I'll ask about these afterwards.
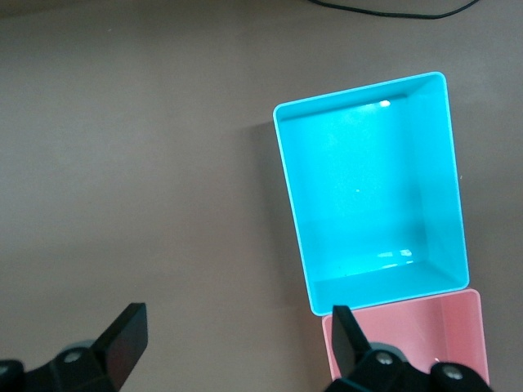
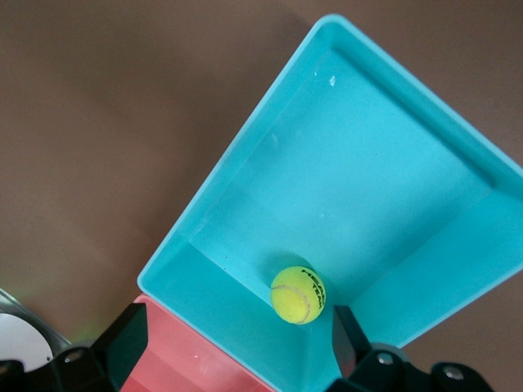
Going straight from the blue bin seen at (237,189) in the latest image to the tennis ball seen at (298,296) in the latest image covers 139 mm.
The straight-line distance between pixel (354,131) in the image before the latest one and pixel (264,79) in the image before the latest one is 174 mm.
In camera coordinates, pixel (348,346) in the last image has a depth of 119 mm.
